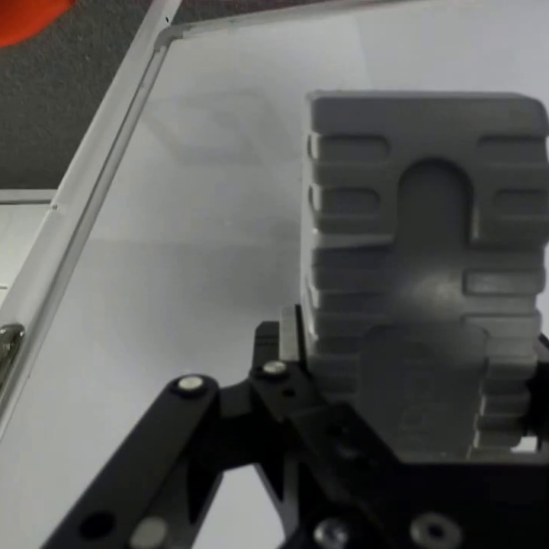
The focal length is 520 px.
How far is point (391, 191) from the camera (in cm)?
11.8
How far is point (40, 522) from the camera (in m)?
0.40
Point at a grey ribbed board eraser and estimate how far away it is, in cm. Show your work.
Pixel: (431, 222)
Edge pixels: (302, 274), (545, 278)
Size in the image = √((545 - 302)² + (278 - 274)²) = 243 px
Actual size ≈ 5.7 cm
Distance from the camera = focal length · actual size / size in the image = 520 · 5.7 / 243 = 12.2 cm
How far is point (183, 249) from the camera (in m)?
0.48
